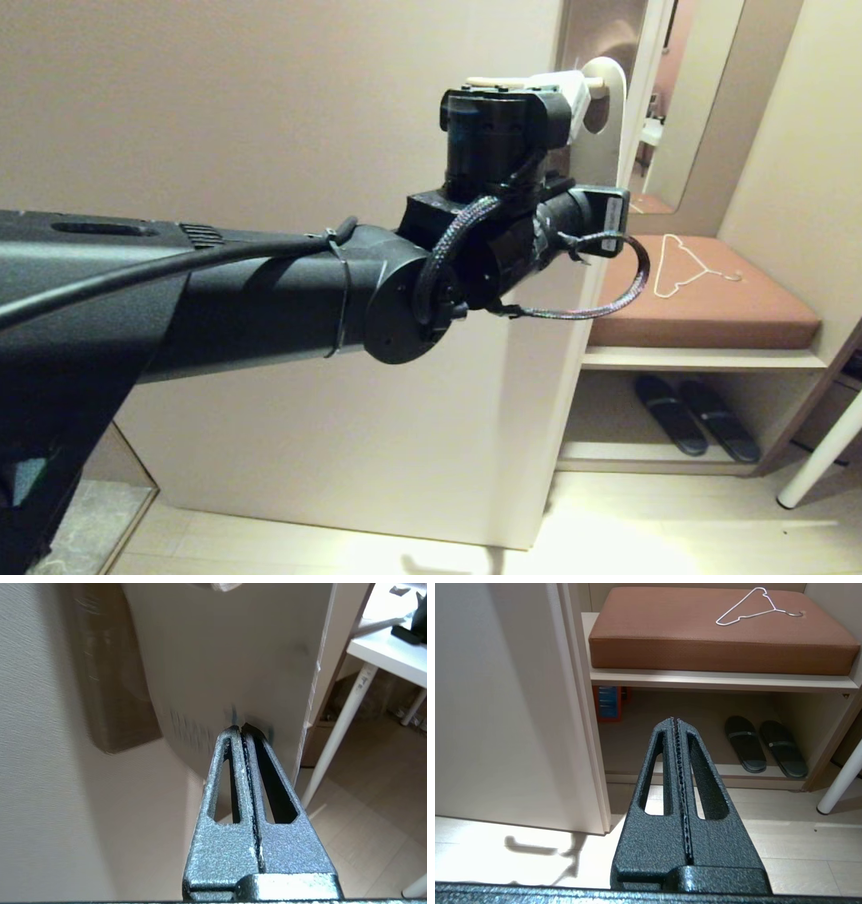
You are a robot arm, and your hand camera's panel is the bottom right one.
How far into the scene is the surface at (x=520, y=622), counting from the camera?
46.4 cm
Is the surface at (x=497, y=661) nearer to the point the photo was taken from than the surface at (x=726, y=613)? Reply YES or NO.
YES
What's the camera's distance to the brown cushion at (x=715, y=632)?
74.7 cm
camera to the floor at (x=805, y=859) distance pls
85.3 cm
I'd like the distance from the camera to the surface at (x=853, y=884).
80.3 cm
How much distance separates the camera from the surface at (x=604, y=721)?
118.5 cm
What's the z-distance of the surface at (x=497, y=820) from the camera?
90.9 cm
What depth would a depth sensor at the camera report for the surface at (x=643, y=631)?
74.0 cm
